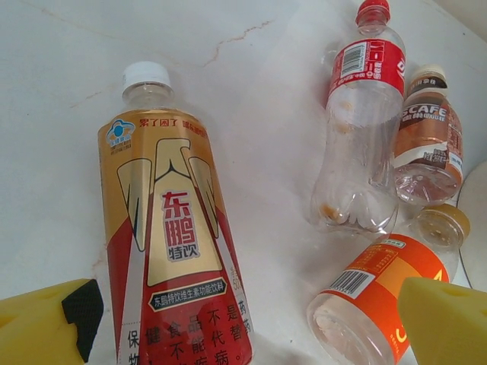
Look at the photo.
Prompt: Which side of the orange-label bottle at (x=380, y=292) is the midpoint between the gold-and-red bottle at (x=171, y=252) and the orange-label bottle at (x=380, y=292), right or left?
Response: Left

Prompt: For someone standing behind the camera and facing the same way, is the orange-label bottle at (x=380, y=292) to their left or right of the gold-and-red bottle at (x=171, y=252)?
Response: Right

